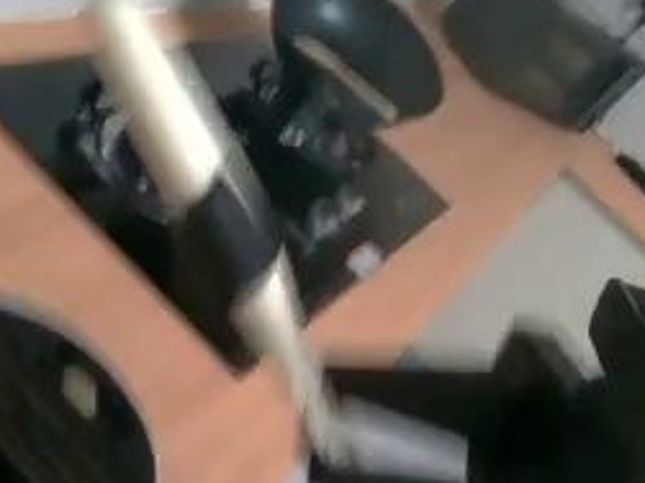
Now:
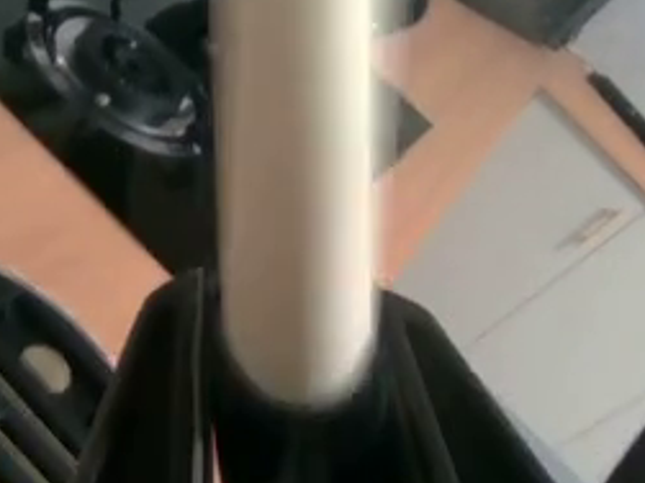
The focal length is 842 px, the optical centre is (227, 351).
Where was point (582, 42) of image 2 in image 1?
[607, 125]
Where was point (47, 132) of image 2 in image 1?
[97, 213]
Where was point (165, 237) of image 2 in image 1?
[194, 304]
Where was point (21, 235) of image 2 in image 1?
[68, 300]
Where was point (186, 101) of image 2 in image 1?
hidden
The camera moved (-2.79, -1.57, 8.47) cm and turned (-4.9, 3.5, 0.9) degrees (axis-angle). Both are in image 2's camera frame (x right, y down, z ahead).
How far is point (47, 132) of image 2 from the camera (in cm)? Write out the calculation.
Match in image 1: (97, 213)
Lens distortion: small
Without the rotation = (97, 213) rotated by (4.9, -3.5, -0.9) degrees = (38, 138)
Shift in x = 38 - 47 = -9 px, too small to triangulate
Estimated depth ≈ 65.0 cm
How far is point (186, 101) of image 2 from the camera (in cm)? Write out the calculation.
Match in image 1: hidden, so can't triangulate
Estimated depth ≈ 74.5 cm
